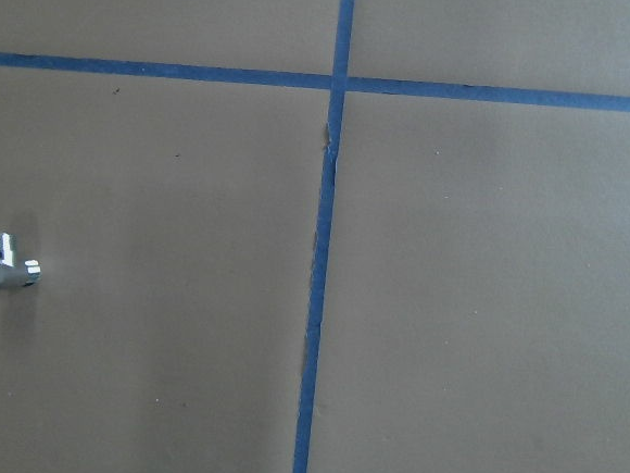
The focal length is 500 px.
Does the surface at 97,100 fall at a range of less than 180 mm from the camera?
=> Nope
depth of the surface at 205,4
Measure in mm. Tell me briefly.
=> In camera coordinates, the surface at 205,4 has a depth of 357 mm.
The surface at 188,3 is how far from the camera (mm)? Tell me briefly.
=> Looking through the camera, the surface at 188,3 is about 358 mm away.
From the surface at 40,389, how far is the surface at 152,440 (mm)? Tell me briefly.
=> distance from the surface at 40,389 to the surface at 152,440 is roughly 91 mm
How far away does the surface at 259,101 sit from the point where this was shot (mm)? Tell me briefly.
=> The range from the camera to the surface at 259,101 is 355 mm.
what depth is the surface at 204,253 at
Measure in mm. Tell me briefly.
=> In this image, the depth of the surface at 204,253 is roughly 357 mm.
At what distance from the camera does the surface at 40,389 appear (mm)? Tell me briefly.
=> The distance from the camera to the surface at 40,389 is 363 mm.
